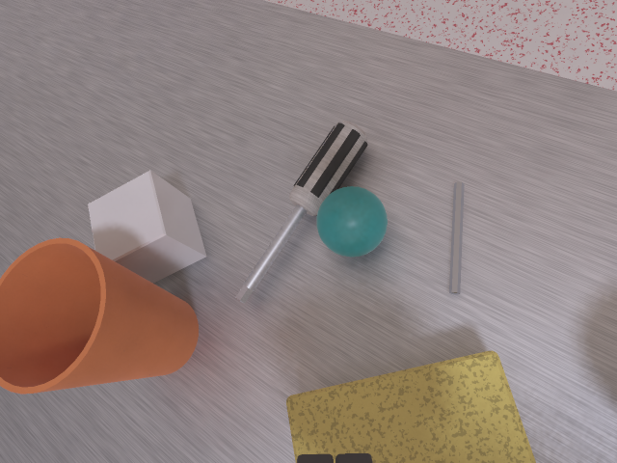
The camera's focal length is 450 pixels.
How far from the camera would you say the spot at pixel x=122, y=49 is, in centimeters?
43.3 cm
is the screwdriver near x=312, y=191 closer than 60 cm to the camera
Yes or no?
yes
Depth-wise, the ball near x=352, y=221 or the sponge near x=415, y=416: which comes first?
the sponge
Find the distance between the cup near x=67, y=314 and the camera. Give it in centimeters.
27.4 cm
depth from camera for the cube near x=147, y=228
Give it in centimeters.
28.5 cm
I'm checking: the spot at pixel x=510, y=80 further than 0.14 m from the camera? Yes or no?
yes
